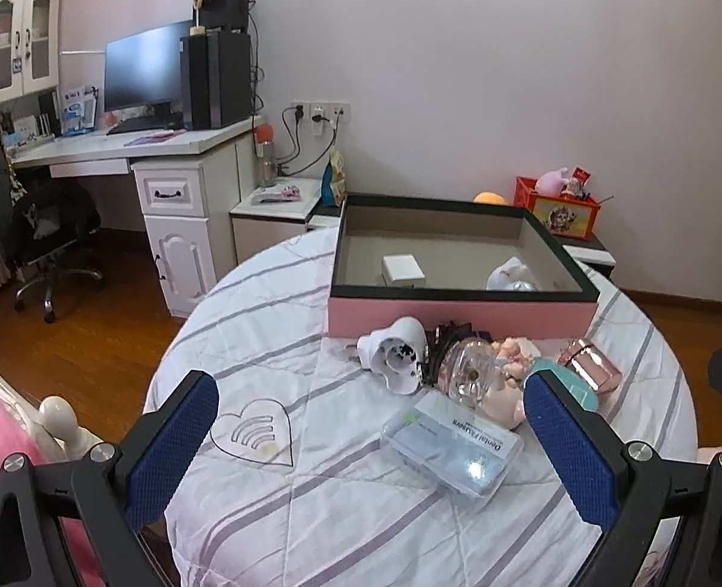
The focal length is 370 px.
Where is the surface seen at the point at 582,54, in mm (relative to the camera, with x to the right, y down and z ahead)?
(902, -953, 1063)

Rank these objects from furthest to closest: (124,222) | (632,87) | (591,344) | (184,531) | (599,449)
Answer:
(124,222) > (632,87) > (591,344) > (184,531) > (599,449)

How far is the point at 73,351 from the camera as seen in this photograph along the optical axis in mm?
1179

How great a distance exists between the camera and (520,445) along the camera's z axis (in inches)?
8.85

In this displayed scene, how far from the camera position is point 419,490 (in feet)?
0.736

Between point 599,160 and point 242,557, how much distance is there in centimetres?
174.5

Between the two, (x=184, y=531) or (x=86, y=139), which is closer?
(x=184, y=531)

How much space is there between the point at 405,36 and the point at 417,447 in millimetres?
1448

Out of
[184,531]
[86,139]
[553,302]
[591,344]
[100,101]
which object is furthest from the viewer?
[100,101]

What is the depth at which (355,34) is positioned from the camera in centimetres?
119.3

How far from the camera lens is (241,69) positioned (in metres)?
1.180

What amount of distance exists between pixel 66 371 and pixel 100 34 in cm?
170.0

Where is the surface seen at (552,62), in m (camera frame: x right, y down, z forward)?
(0.771, -0.912, 1.115)

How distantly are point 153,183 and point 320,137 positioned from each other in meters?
0.714

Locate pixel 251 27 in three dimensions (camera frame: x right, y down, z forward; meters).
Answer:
(-0.472, -1.106, 1.206)

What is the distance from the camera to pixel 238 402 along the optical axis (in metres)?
0.279

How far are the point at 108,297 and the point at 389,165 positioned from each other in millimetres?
1456

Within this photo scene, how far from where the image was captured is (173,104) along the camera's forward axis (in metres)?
1.333

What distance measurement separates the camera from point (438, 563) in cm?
17.9

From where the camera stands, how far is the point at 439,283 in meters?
0.432

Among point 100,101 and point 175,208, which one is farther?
point 100,101

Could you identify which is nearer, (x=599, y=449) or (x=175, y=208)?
(x=599, y=449)

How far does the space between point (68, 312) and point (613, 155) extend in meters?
2.622
